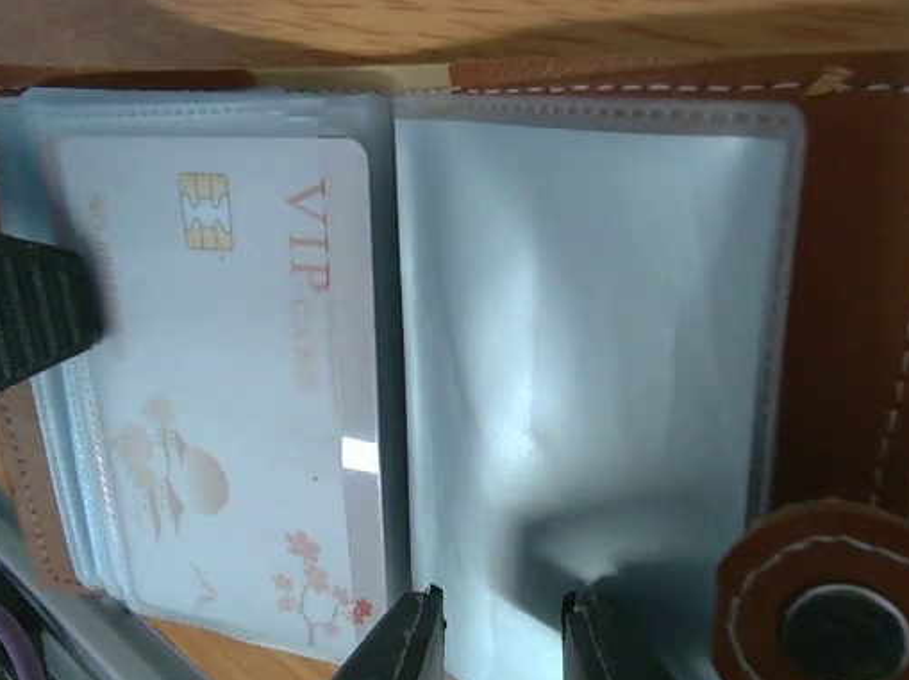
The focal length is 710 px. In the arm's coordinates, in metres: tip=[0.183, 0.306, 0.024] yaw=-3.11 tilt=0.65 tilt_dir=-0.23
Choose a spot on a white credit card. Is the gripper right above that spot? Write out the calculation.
White credit card: pixel (220, 243)
Spot straight below the gripper: (531, 605)
Gap right in the picture ≈ -0.049 m
Gap up in the picture ≈ 0.050 m
Picture right, in the arm's axes = (cos(yaw), sin(yaw)) = (cos(-3.11), sin(-3.11)) = (-1.000, -0.032)
Picture up, in the arm's axes = (-sin(yaw), cos(yaw)) = (0.032, -1.000)
Move = gap right × picture right + gap up × picture up = -0.049 × (-1.000, -0.032) + 0.050 × (0.032, -1.000) = (0.051, -0.048) m
Goal = tip + move = (0.183, 0.306) + (0.051, -0.048) = (0.234, 0.258) m
Length of the move = √(0.051² + (-0.048)²) = 0.070 m
Lined up (within 0.02 m)? 0.070 ≥ 0.02, so no
